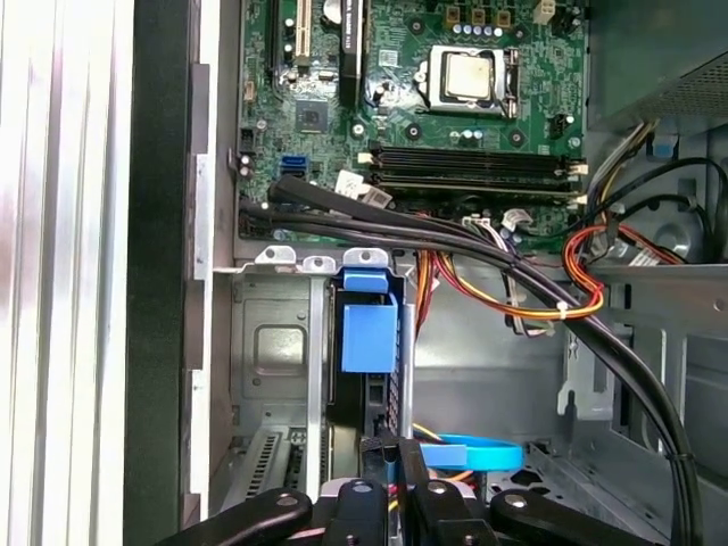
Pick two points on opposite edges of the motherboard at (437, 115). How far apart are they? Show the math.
Physical span ≈ 24.5 cm
Endpoints: (239, 114), (582, 117)
Span in pixels = √((582 - 239)² + (117 - 114)²) = 343 px
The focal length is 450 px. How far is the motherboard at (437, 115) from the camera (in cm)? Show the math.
Depth = focal length × physical span / span in pixels = 450 × 24.5 / 343 = 32.1 cm
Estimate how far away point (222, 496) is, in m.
0.226
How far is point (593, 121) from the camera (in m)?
0.328
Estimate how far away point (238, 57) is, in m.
0.306
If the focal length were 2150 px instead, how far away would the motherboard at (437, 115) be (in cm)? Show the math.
Depth = focal length × physical span / span in pixels = 2150 × 24.5 / 343 = 153.6 cm
